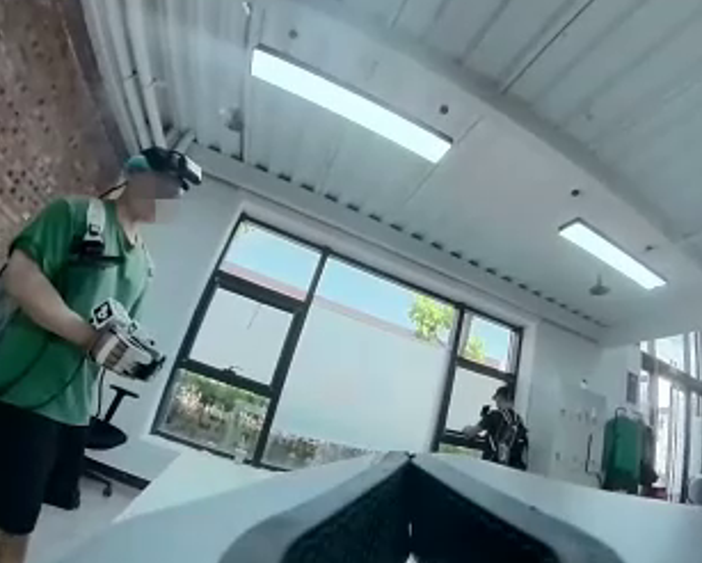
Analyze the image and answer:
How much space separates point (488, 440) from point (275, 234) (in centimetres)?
284.4

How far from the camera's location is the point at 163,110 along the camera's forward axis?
269.7 cm

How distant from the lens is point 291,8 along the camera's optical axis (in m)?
1.437

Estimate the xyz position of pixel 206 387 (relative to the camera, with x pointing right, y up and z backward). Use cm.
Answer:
(-127.0, -91.8, -288.7)

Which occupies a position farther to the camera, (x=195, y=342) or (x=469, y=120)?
(x=195, y=342)

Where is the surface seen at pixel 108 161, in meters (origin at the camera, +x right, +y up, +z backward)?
(-1.996, 0.961, -2.500)

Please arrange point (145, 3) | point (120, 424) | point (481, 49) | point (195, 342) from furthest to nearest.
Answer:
point (195, 342)
point (120, 424)
point (145, 3)
point (481, 49)

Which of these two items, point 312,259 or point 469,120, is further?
point 312,259

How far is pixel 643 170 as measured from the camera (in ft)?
5.566

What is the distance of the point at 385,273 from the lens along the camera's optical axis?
3607mm

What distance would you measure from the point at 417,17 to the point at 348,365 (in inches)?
110.38

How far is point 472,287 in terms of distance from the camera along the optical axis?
138.67 inches

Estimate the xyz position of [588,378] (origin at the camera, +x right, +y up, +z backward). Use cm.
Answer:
(301.8, -127.4, -368.6)

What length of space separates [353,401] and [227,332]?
1314mm

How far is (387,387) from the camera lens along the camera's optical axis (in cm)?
329.5

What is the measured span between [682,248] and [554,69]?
179.7 cm

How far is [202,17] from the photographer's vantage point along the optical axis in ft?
5.807

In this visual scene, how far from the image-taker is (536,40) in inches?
52.16

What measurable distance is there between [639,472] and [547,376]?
5.948 feet

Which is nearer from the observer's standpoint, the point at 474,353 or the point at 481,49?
the point at 481,49

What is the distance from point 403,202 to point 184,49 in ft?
6.767

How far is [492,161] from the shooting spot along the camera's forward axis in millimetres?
2163

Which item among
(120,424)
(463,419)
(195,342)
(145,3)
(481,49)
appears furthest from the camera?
(463,419)
